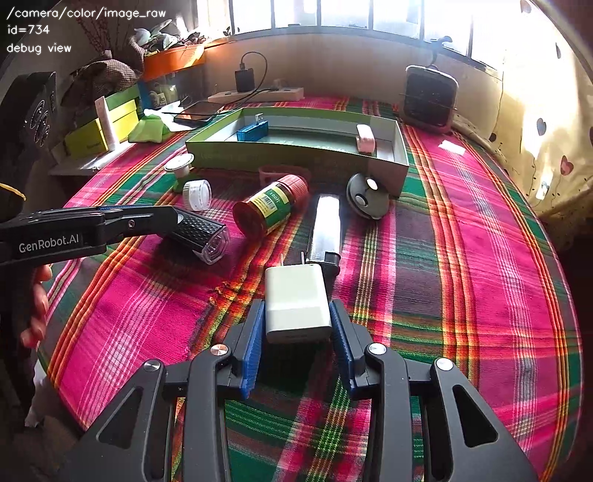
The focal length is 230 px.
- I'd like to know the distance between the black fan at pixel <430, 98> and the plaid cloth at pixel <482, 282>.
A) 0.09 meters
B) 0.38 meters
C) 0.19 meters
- B)
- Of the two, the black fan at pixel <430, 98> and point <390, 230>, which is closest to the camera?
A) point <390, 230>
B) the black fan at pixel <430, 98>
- A)
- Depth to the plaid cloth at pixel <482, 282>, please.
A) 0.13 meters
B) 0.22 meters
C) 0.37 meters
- A)
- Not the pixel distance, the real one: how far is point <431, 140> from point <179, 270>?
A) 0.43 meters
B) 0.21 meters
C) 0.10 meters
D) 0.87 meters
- A)
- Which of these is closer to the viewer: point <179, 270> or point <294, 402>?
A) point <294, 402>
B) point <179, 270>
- A)
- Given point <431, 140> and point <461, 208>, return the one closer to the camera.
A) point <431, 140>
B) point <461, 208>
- B)
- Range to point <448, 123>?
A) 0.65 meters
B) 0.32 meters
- B)
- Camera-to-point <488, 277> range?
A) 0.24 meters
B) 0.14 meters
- B)
